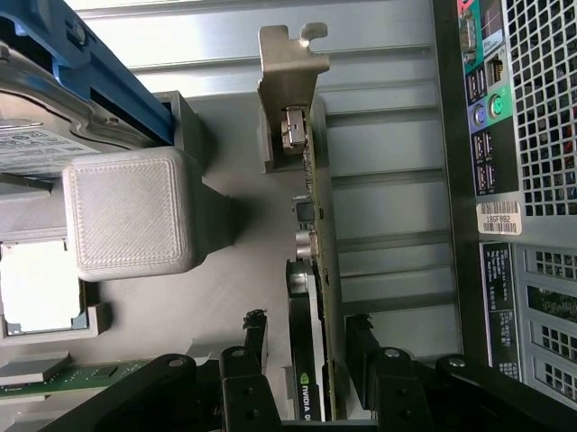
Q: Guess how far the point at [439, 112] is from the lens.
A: Around 211mm.
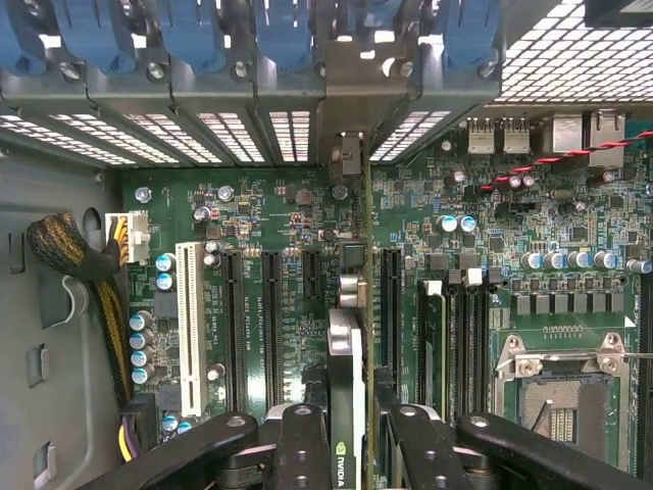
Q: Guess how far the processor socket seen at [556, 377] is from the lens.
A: Around 216mm.
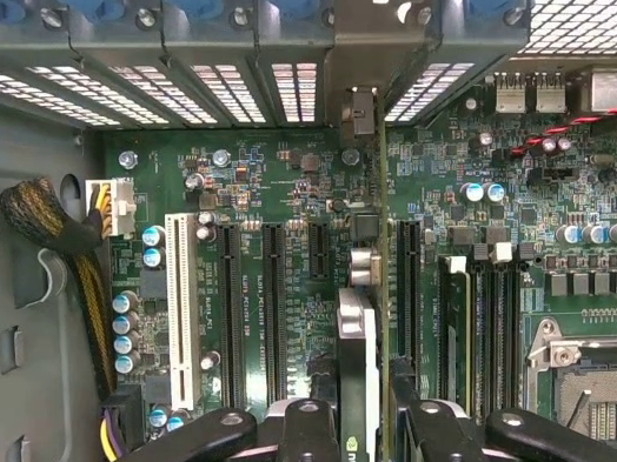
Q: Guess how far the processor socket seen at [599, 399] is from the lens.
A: Around 214mm.
